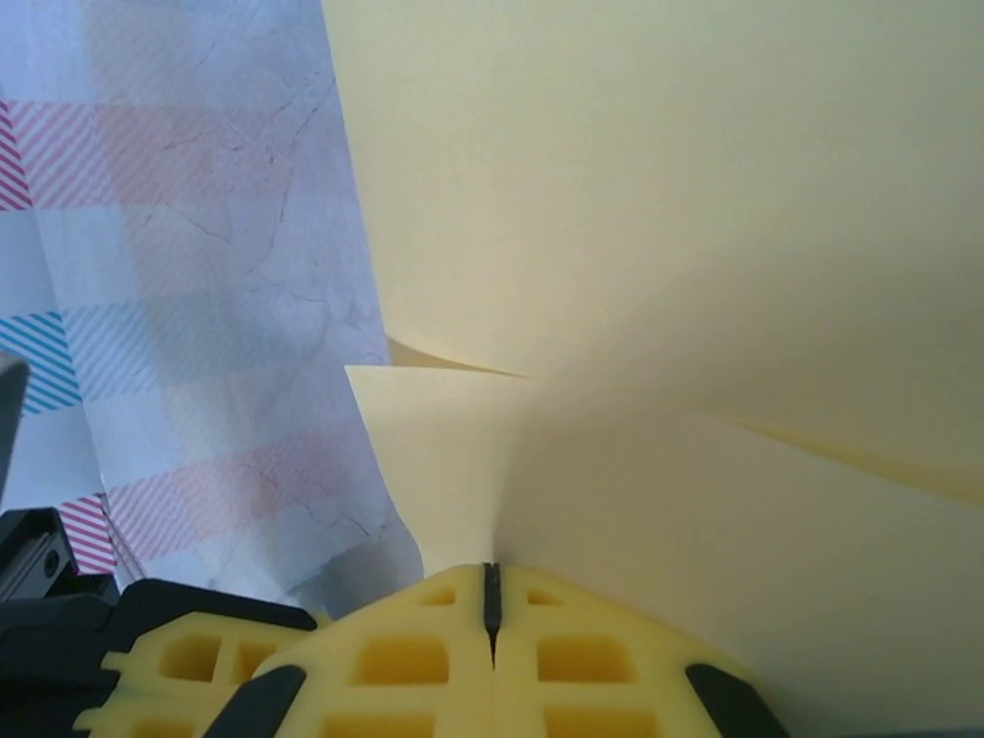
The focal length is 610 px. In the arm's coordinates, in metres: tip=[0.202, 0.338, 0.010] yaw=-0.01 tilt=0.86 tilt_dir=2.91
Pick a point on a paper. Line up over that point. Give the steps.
Paper: at (704, 206)
Where the gripper would land: (510, 589)
Error right in the picture ≈ 0.027 m
Error up in the picture ≈ 0.058 m
Picture right, in the arm's axes = (cos(yaw), sin(yaw)) = (cos(-0.01), sin(-0.01)) = (1.000, -0.010)
Picture up, in the arm's axes = (-sin(yaw), cos(yaw)) = (0.010, 1.000)
Move = error right · picture right + error up · picture up = 0.027 · (1.000, -0.010) + 0.058 · (0.010, 1.000) = (0.028, 0.058) m
Target = tip + move = (0.202, 0.338) + (0.028, 0.058) = (0.230, 0.396) m
Length of the move = √(0.028² + 0.058²) = 0.064 m
Lined up to begin with (within 0.02 m)? 0.064 ≥ 0.02, so no
